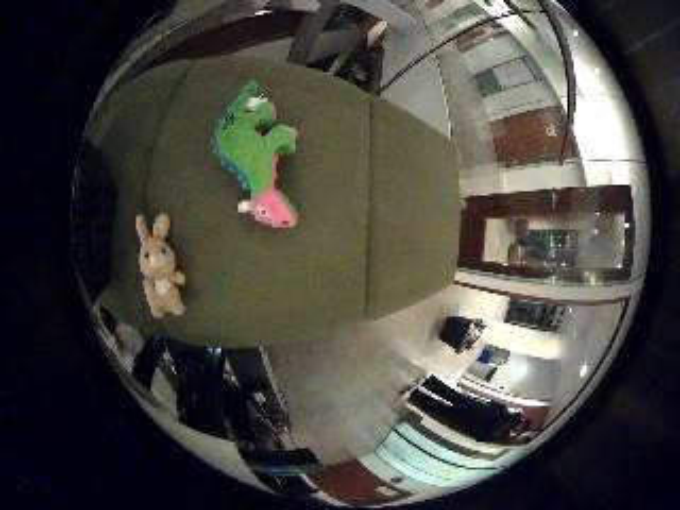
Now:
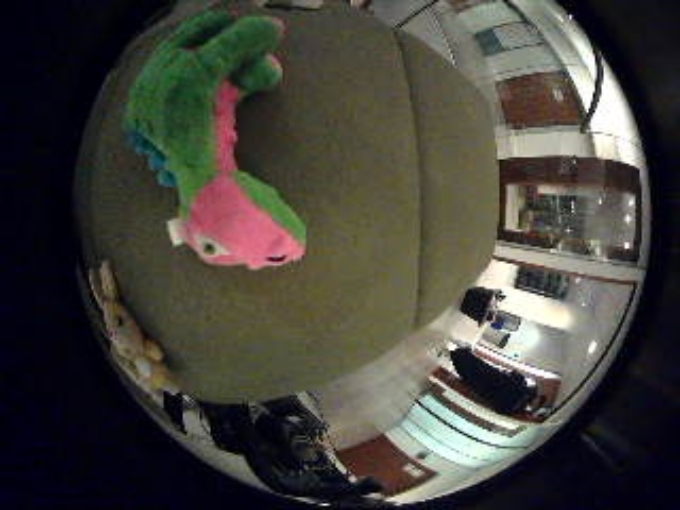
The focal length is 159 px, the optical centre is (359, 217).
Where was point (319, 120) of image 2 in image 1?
[311, 167]
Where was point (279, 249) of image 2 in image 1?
[286, 218]
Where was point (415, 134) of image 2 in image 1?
[369, 176]
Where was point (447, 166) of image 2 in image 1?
[394, 197]
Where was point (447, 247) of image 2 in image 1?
[393, 252]
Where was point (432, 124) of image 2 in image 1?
[385, 168]
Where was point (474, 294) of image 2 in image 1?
[454, 323]
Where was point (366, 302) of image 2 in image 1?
[325, 272]
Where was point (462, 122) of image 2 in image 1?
[416, 165]
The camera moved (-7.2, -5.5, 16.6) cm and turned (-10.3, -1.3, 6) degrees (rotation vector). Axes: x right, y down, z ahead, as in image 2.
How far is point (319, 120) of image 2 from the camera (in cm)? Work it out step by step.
Match in image 1: (311, 167)
Lens distortion: too large to triangulate
Estimated depth ~ 15.9 cm
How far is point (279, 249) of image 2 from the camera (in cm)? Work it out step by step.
Match in image 1: (286, 218)
Lens distortion: too large to triangulate
Estimated depth ~ 8.5 cm
